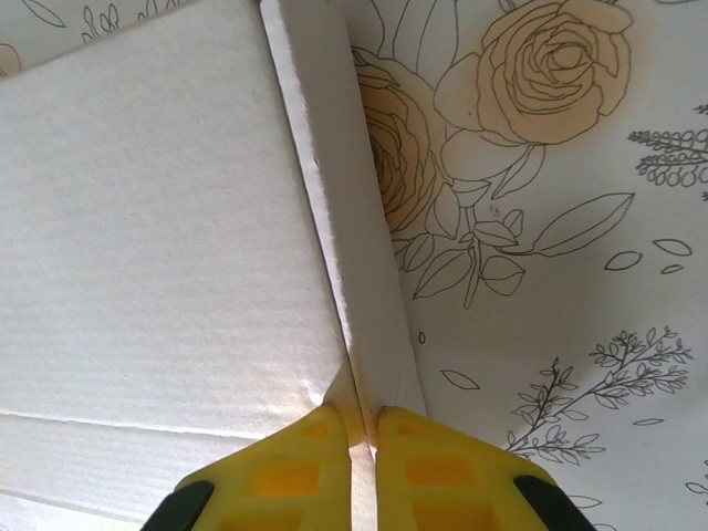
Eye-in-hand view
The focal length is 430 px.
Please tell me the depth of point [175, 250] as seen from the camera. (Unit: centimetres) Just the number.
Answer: 9.5
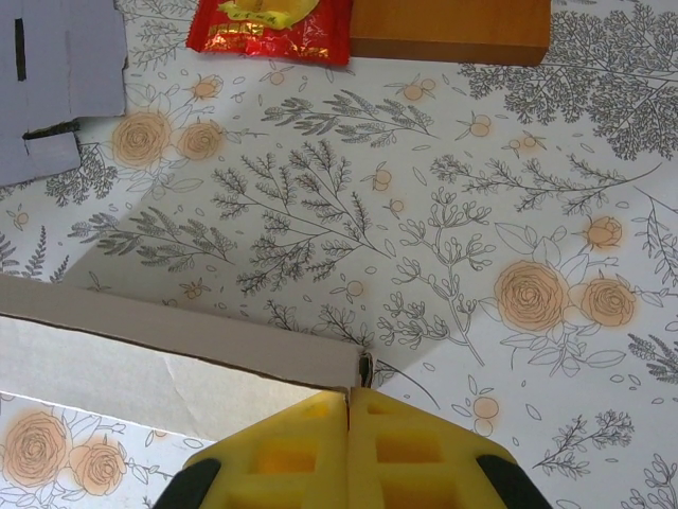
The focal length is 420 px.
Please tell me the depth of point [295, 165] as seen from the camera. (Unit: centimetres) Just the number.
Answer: 25.7
